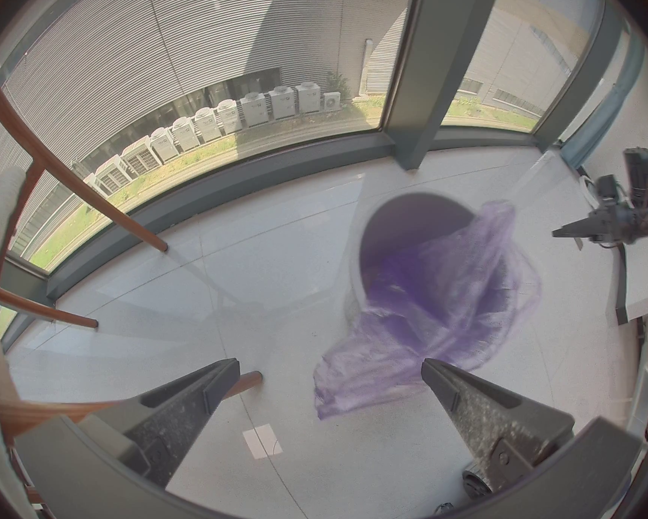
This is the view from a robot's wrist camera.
Please tell me the depth of the spot at (x=401, y=179) as seen from the camera. In millimetres, please.
556
Is the camera more than 800 mm away from the spot at (x=185, y=219)? Write 1 for yes and 0 for no.
0
Judge whether the spot at (x=219, y=218) lies more than 700 mm away from the camera. Write 1 for yes and 0 for no.
0
How much farther than the spot at (x=219, y=299) is the spot at (x=309, y=183) from the camera? In millimetres, please.
131
Is the spot at (x=454, y=173) out past 300 mm from the camera? Write 1 for yes and 0 for no.
1
Estimate depth: the spot at (x=307, y=376). In millimetres, please.
349
